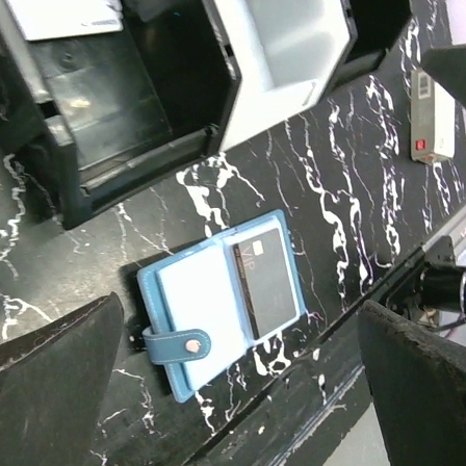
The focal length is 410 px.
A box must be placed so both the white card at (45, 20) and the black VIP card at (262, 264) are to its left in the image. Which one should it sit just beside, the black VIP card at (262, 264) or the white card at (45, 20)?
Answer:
the black VIP card
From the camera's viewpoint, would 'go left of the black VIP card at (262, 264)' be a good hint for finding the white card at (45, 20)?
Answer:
yes
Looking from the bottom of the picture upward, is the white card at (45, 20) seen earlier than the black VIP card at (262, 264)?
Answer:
no
